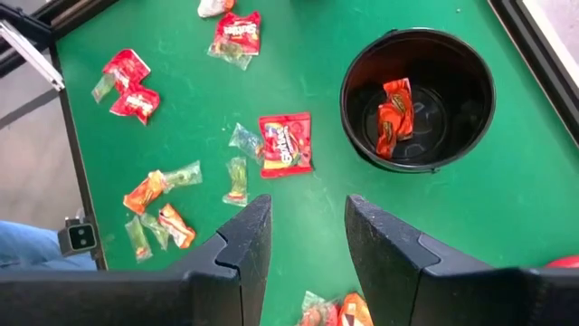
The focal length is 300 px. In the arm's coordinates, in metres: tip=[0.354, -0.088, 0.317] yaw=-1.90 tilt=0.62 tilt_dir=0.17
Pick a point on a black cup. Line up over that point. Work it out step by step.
Black cup: at (418, 98)
Going straight down, the gripper lands at: (368, 213)
Error right in the image ≈ 0.073 m
Error up in the image ≈ 0.155 m
Image right, in the arm's axes = (cos(yaw), sin(yaw)) = (cos(-1.90), sin(-1.90)) = (-0.323, -0.946)
Image up, in the arm's axes = (-sin(yaw), cos(yaw)) = (0.946, -0.323)
Move = error right · image right + error up · image up = 0.073 · (-0.323, -0.946) + 0.155 · (0.946, -0.323) = (0.123, -0.119) m
Goal = tip + move = (0.354, -0.088) + (0.123, -0.119) = (0.477, -0.207) m
Length of the move = √(0.123² + (-0.119)²) = 0.171 m
Lined up before moving (within 0.02 m)? 0.171 ≥ 0.02, so no
